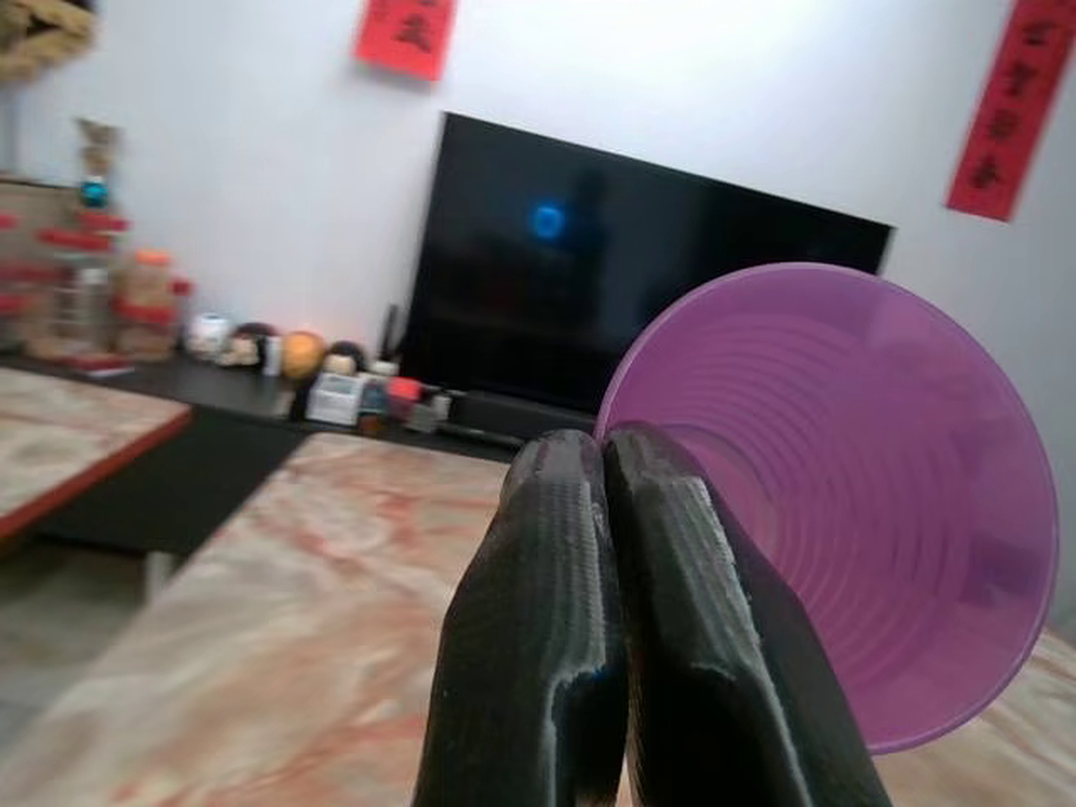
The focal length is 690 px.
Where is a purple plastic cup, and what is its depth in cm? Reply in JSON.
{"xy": [868, 444], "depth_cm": 14.3}
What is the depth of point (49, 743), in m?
0.348
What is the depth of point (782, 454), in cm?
15.5
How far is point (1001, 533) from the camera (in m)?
0.117
